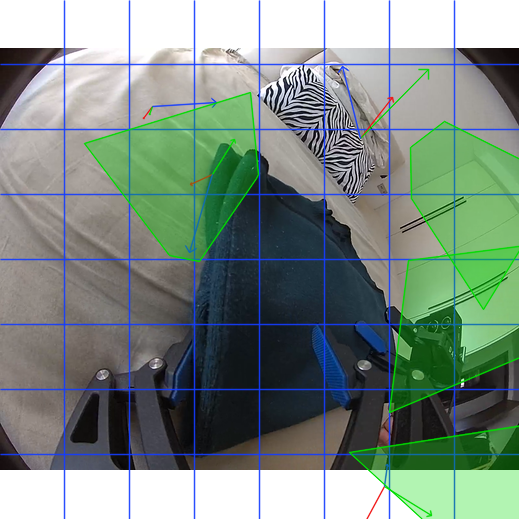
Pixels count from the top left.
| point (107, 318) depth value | 7.2cm |
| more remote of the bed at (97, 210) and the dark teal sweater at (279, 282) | the dark teal sweater |
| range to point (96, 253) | 7.5cm |
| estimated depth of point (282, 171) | 28.2cm |
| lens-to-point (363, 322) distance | 22.6cm |
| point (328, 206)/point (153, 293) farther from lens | point (328, 206) |
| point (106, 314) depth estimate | 7.2cm |
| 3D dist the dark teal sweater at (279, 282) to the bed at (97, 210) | 13.4cm |
